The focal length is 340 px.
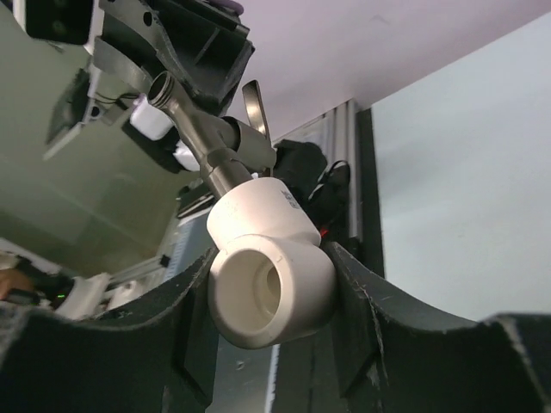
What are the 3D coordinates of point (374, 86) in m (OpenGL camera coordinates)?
(0.197, 0.252, -0.692)

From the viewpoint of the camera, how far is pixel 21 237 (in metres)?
1.61

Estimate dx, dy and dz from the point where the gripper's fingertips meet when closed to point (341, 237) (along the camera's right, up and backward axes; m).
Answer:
(0.094, -0.026, -0.353)

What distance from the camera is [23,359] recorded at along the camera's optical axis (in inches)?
1.39

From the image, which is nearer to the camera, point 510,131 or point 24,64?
point 510,131

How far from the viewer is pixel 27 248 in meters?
1.63

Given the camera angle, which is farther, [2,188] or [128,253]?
[128,253]

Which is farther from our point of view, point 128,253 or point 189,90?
point 128,253

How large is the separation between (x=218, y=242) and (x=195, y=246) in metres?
0.68

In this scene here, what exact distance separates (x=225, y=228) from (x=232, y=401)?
423 millimetres

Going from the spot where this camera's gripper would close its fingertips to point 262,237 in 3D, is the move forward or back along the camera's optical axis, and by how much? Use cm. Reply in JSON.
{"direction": "back", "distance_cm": 4.5}

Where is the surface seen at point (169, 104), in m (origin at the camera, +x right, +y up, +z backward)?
(-0.061, 0.057, -0.185)

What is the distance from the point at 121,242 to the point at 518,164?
194.0 centimetres

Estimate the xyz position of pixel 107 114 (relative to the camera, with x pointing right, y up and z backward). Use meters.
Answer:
(-0.417, 0.227, -0.809)

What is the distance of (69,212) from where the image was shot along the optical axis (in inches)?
67.68

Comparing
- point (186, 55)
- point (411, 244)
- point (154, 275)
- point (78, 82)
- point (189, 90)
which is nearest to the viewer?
point (189, 90)

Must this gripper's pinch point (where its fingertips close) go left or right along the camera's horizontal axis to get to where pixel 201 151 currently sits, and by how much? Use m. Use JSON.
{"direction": "left", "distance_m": 0.036}

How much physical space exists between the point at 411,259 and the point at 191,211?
2.007 feet

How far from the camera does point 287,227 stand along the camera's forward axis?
0.12m

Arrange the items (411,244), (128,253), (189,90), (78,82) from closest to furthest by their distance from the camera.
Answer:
1. (189,90)
2. (411,244)
3. (78,82)
4. (128,253)

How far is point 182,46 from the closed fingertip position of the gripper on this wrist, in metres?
0.15

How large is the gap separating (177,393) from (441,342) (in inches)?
2.38

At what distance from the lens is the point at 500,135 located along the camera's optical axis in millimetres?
437

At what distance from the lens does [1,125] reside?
151.2 centimetres

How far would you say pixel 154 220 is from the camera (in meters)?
2.03

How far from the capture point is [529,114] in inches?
16.84
